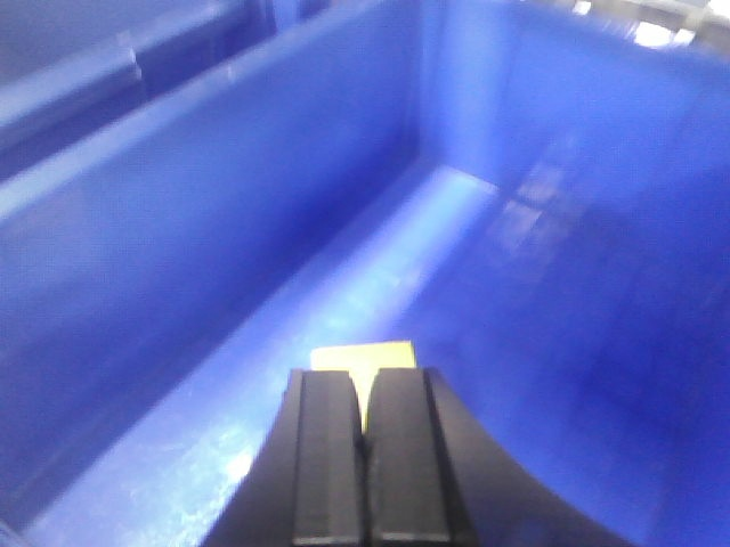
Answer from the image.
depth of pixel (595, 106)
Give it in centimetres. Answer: It's about 42.1 cm away.
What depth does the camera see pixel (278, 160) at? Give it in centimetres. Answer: 37.9 cm.
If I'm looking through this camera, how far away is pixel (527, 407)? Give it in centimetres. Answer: Roughly 36.1 cm.
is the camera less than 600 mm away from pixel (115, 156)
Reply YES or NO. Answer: YES
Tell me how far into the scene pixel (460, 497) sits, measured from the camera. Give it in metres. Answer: Its depth is about 0.076 m.
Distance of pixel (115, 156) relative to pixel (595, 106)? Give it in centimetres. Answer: Somewhere around 33.2 cm.
